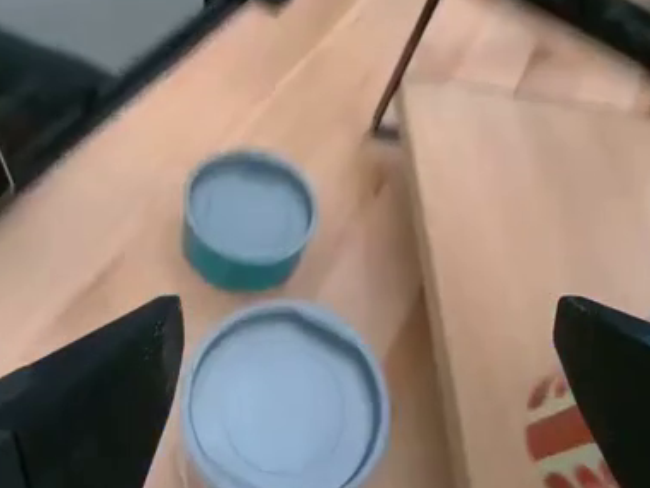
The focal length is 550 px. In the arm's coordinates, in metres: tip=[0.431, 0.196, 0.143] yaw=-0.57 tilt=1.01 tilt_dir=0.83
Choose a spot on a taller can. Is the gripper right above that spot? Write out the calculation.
Taller can: pixel (281, 398)
Going straight down, the gripper lands at: (298, 420)
Gap right in the picture: about -0.005 m
Gap up in the picture: about 0.006 m
Picture right, in the arm's axes = (cos(yaw), sin(yaw)) = (cos(-0.57), sin(-0.57)) = (0.842, -0.540)
Picture up, in the arm's axes = (-sin(yaw), cos(yaw)) = (0.540, 0.842)
Move = gap right * picture right + gap up * picture up = -0.005 * (0.842, -0.540) + 0.006 * (0.540, 0.842) = (-0.001, 0.008) m
Target = tip + move = (0.431, 0.196) + (-0.001, 0.008) = (0.430, 0.204) m
Distance to move = sqrt((-0.001)^2 + 0.008^2) = 0.008 m
Lined up (within 0.02 m)? 0.008 < 0.02, so yes
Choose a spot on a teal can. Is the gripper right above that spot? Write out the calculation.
Teal can: pixel (248, 218)
Going straight down, the gripper lands at: (298, 420)
Gap right in the picture: about -0.018 m
Gap up in the picture: about 0.105 m
Picture right, in the arm's axes = (cos(yaw), sin(yaw)) = (cos(-0.57), sin(-0.57)) = (0.842, -0.540)
Picture up, in the arm's axes = (-sin(yaw), cos(yaw)) = (0.540, 0.842)
Move = gap right * picture right + gap up * picture up = -0.018 * (0.842, -0.540) + 0.105 * (0.540, 0.842) = (0.042, 0.098) m
Target = tip + move = (0.431, 0.196) + (0.042, 0.098) = (0.473, 0.294) m
Distance to move = sqrt(0.042^2 + 0.098^2) = 0.107 m
Lined up (within 0.02 m)? 0.107 >= 0.02, so no
